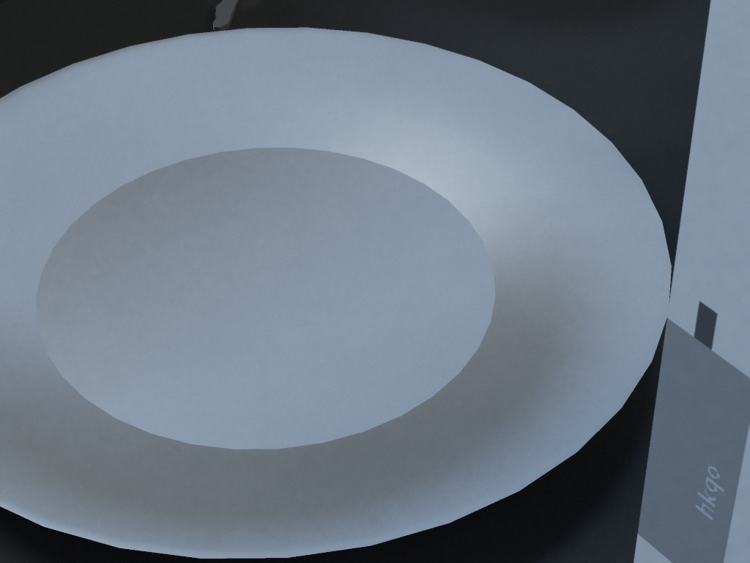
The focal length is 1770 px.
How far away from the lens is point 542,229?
1.867ft

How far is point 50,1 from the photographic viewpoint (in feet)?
2.277

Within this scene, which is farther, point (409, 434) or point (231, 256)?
point (231, 256)

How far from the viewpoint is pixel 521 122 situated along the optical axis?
604mm

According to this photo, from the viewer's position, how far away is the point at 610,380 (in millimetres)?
505

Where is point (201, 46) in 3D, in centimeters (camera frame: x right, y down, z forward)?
(-6.2, -8.5, 63.7)

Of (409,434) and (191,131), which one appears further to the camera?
(191,131)

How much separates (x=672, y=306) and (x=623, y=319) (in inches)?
9.87

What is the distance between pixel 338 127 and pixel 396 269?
75 millimetres

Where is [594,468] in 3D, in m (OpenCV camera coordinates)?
(0.063, 0.053, 0.503)

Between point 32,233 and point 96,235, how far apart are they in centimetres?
2.0

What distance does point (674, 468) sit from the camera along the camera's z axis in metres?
0.296

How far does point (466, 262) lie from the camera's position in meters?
0.566

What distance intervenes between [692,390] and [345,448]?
229 millimetres

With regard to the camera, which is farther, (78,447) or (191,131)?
(191,131)

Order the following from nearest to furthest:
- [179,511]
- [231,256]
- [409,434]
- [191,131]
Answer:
[179,511] → [409,434] → [231,256] → [191,131]

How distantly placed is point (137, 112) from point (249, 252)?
0.263 feet

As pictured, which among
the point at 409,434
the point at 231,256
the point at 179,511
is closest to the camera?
the point at 179,511

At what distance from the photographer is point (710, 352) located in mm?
275

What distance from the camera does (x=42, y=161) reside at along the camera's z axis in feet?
1.956

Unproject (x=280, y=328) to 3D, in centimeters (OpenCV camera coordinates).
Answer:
(-2.9, 1.4, 54.3)

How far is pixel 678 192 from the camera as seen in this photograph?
60.0cm

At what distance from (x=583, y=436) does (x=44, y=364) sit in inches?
6.44
